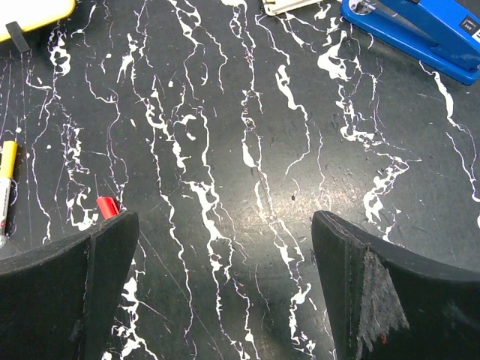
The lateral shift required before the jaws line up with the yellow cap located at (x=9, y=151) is 25 cm left.
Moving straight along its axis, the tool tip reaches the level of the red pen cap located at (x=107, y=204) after 9 cm.
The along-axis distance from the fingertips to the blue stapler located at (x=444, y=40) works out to 18 cm.
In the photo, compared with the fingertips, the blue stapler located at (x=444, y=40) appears higher.
